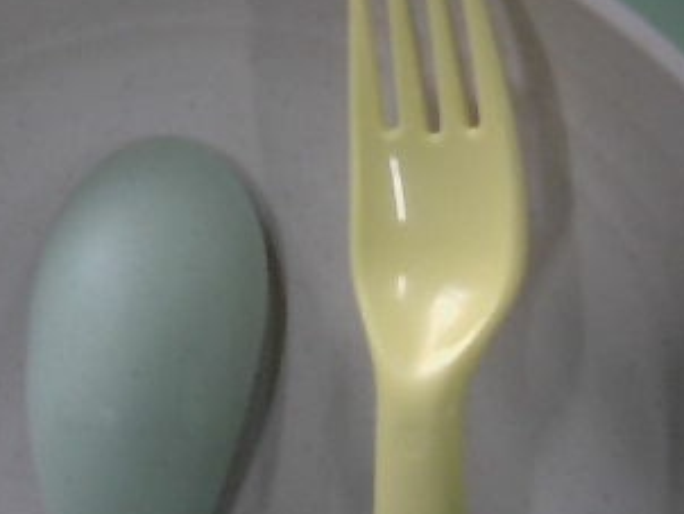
<question>From where this photo was taken, how far away is point (494, 213)?</question>
<answer>0.149 m.</answer>
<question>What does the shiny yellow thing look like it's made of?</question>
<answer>It looks like it's made of plastic.</answer>
<question>I want to know how far the spoon at pixel (150, 336) is from the camera.</question>
<answer>0.147 m.</answer>
<question>In this photo, does point (78, 487) lie less than 0.2 m from the point the shot was taken from? (Y/N)</question>
<answer>Y.</answer>
<question>distance from the yellow fork at pixel (431, 247) to the spoon at pixel (150, 336)?</question>
<answer>0.041 m.</answer>
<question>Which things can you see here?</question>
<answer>A fork, a spoon and a plate</answer>
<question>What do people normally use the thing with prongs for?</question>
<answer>Picking up food to eat</answer>
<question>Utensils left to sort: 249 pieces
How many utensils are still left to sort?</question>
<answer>There are 249 pieces left to sort.</answer>
